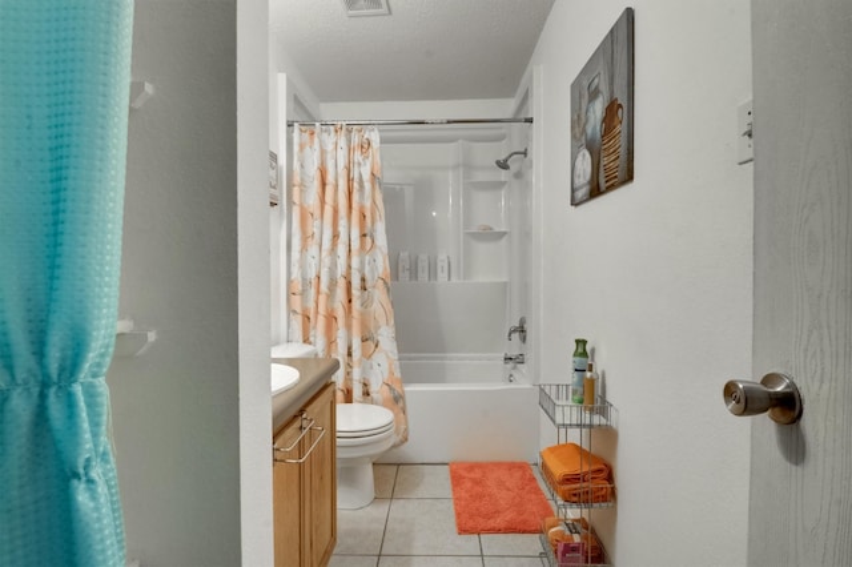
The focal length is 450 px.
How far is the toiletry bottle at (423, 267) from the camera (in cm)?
360.5
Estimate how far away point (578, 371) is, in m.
1.65
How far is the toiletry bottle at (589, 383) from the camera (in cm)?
159.8
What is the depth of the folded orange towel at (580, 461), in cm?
153.4
